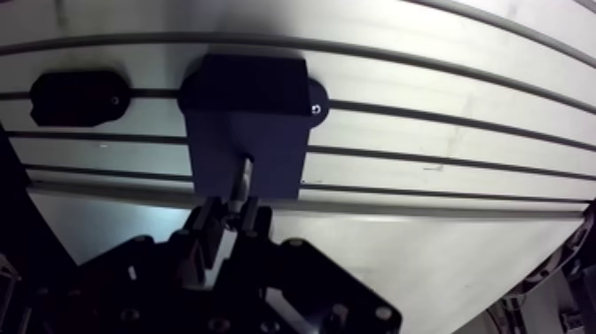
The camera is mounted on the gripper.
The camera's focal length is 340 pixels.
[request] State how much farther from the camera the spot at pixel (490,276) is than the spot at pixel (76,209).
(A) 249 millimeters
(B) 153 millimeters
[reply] (B)
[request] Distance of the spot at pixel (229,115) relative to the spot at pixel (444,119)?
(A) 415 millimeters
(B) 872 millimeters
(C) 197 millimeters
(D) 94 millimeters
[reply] (C)
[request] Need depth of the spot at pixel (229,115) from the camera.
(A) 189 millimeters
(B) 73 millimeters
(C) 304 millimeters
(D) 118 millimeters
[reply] (A)
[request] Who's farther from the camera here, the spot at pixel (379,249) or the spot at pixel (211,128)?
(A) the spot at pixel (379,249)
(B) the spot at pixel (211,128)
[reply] (A)
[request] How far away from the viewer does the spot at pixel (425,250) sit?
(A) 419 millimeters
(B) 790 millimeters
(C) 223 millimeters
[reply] (A)
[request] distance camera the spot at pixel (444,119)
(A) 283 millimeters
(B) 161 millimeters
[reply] (A)
